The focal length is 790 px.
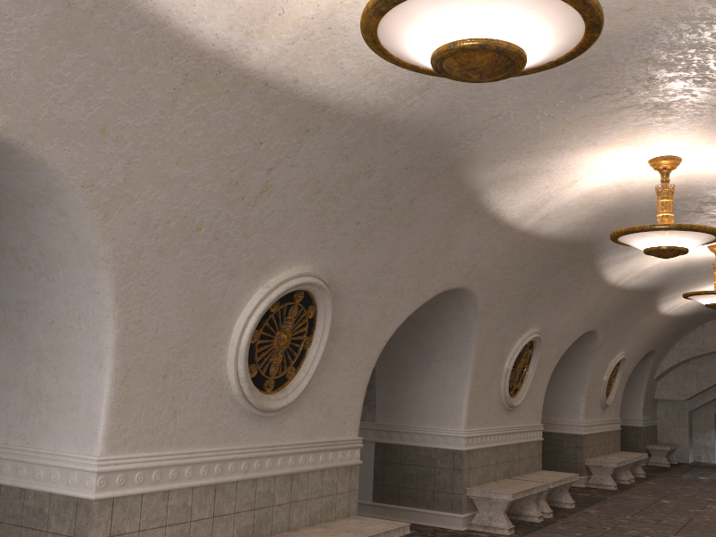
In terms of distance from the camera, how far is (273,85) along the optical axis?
15.4ft

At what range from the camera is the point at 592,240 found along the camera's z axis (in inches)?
396

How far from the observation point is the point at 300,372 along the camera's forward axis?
671 cm

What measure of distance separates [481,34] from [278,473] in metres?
4.48

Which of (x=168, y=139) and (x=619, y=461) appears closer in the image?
(x=168, y=139)

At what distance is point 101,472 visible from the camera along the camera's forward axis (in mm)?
4948

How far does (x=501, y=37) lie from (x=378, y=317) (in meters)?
4.74

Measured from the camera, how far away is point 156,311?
5.19 meters

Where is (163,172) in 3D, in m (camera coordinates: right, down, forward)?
(-1.15, -0.57, 4.68)

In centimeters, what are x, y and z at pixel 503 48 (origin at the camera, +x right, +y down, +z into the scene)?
(58, -87, 312)

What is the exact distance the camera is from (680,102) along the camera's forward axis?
6013 millimetres

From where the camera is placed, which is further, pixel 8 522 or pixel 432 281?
pixel 432 281

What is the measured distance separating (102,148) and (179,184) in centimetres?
65

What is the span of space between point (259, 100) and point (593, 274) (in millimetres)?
7939

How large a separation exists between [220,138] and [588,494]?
1145 cm

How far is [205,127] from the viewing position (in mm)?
4650

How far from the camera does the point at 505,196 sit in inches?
301

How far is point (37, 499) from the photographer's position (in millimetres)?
5160

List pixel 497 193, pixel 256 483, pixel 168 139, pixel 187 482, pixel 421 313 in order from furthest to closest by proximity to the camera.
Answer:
pixel 421 313 → pixel 497 193 → pixel 256 483 → pixel 187 482 → pixel 168 139

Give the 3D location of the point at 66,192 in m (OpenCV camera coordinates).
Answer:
(-1.59, -0.42, 4.31)

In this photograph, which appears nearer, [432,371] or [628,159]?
[628,159]

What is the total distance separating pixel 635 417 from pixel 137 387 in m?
17.8

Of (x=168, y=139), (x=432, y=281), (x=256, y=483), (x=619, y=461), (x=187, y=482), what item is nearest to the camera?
(x=168, y=139)
